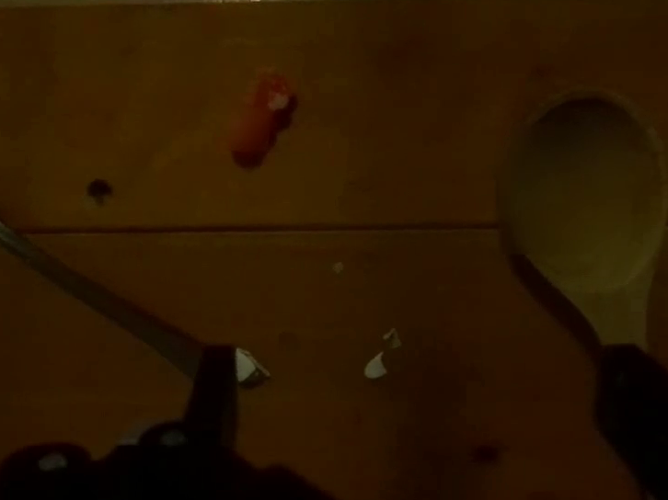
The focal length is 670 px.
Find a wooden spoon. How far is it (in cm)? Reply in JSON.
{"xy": [581, 187], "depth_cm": 23.8}
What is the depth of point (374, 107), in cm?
23.7
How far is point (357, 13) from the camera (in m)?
0.225
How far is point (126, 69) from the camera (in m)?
0.236
